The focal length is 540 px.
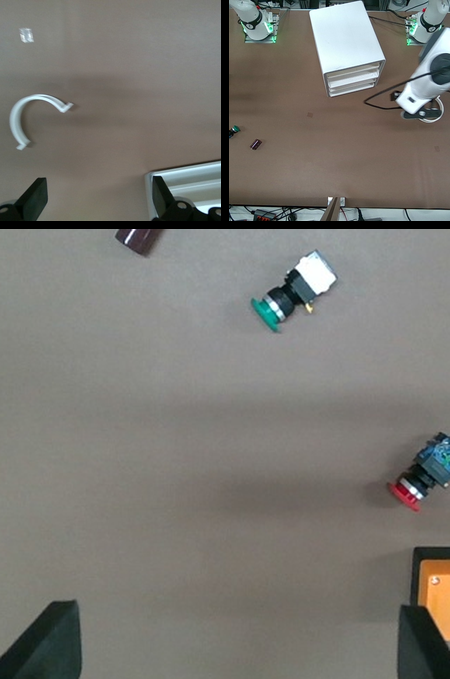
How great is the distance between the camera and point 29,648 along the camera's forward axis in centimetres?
13.1

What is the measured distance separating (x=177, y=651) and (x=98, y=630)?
3.54 inches

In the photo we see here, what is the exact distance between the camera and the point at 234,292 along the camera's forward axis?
51.5 cm

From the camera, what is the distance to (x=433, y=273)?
19.30 inches

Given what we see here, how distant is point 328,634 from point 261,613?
7.9 centimetres

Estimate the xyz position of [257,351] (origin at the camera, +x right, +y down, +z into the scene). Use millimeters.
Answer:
(32, -101, 528)

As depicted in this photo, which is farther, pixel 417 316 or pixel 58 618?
pixel 417 316

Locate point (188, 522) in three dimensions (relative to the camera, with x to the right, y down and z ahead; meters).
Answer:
(-0.037, 0.072, 0.584)

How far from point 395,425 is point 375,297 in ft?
0.427

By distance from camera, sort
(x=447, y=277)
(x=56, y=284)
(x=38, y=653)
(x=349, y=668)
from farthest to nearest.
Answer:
(x=349, y=668) → (x=56, y=284) → (x=447, y=277) → (x=38, y=653)

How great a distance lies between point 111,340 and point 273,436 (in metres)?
0.187

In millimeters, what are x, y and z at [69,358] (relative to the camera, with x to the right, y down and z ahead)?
(-153, -95, 548)

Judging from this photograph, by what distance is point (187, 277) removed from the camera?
0.515 m

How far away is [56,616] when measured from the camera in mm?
145

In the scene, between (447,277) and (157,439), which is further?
(157,439)

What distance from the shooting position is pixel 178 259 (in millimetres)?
511

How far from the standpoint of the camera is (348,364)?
522 mm

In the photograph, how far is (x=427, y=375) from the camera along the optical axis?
51.8 centimetres

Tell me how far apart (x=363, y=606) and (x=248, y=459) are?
208 mm

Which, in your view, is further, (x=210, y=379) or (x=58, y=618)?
(x=210, y=379)

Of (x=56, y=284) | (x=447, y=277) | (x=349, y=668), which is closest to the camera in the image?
(x=447, y=277)

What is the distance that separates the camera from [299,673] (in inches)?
24.50

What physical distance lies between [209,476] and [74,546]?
0.544ft
